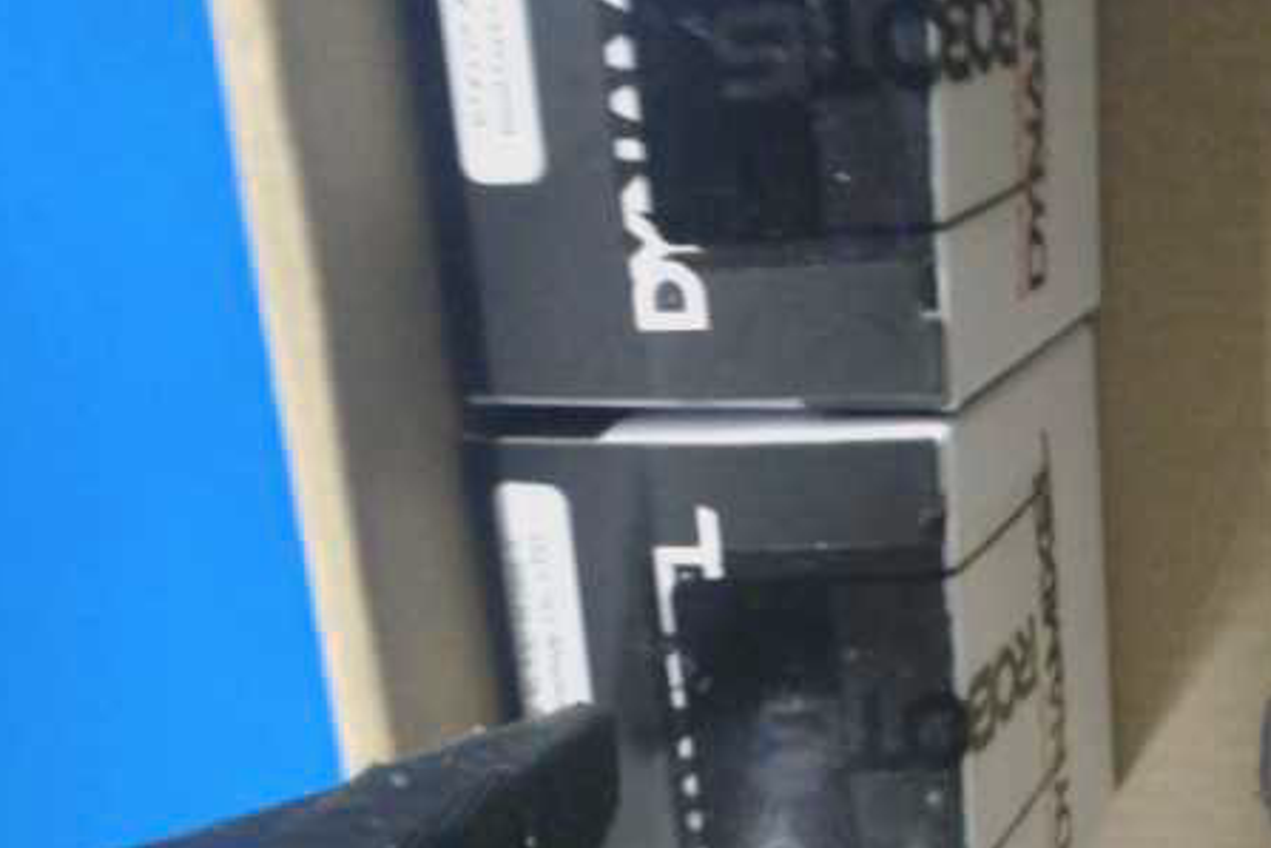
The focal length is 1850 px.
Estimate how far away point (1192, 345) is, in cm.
19.5
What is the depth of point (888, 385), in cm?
16.2
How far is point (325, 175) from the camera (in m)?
0.159
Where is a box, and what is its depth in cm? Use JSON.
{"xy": [729, 200], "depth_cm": 16.2}
